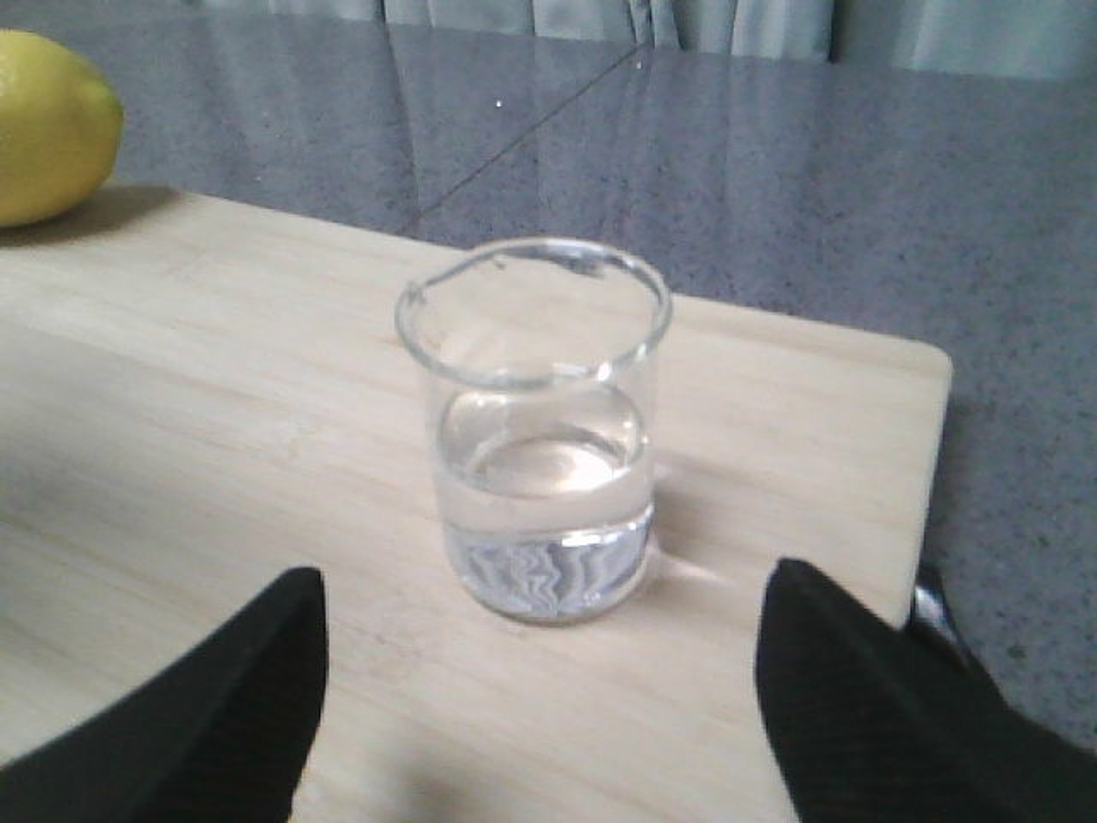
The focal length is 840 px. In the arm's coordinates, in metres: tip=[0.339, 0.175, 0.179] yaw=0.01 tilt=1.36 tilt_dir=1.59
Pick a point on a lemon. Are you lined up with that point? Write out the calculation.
Lemon: at (59, 107)
Going straight down, the gripper lands at: (572, 775)
Error right in the image ≈ -0.164 m
Error up in the image ≈ 0.220 m
Image right, in the arm's axes = (cos(yaw), sin(yaw)) = (cos(0.01), sin(0.01)) = (1.000, 0.010)
Image up, in the arm's axes = (-sin(yaw), cos(yaw)) = (-0.010, 1.000)
Move = error right × image right + error up × image up = -0.164 × (1.000, 0.010) + 0.220 × (-0.010, 1.000) = (-0.166, 0.218) m
Goal = tip + move = (0.339, 0.175) + (-0.166, 0.218) = (0.173, 0.393) m
Length of the move = √((-0.166)² + 0.218²) = 0.274 m
Lined up (within 0.02 m)? 0.274 ≥ 0.02, so no
